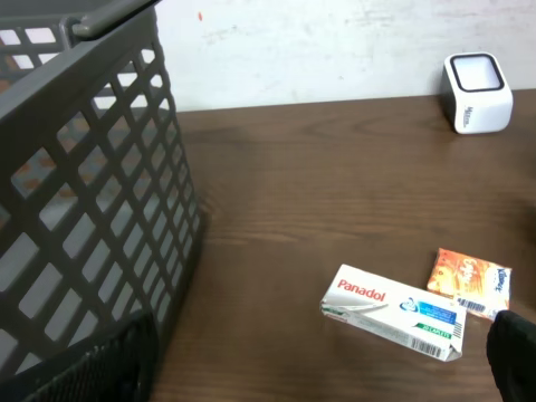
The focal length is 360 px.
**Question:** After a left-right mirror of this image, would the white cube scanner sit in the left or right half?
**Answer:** left

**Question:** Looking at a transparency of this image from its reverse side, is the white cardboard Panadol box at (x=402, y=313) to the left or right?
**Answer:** left

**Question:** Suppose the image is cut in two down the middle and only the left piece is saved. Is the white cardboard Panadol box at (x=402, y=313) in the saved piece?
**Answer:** no

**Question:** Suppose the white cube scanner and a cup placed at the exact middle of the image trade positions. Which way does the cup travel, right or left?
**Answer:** right

